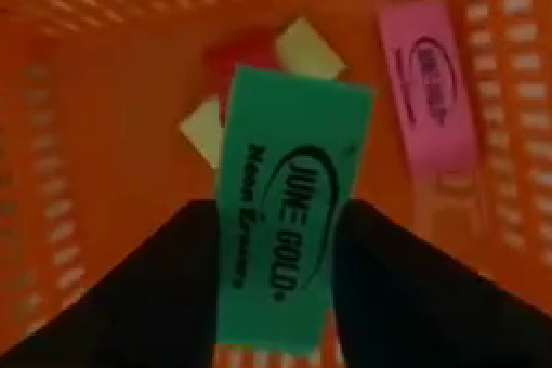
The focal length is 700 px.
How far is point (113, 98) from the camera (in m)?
0.21
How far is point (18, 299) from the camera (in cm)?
19.1
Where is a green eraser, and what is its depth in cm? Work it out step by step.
Location: (297, 117)
Edges: (258, 347), (305, 78)
Apparent size = √((305 - 258)² + (347 - 78)²) = 273 px
Physical size ≈ 4.0 cm
Depth = focal length · physical size / apparent size = 700 · 4.0 / 273 = 10.3 cm
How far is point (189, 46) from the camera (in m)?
0.21
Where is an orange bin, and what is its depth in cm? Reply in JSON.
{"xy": [57, 48], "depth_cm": 21.4}
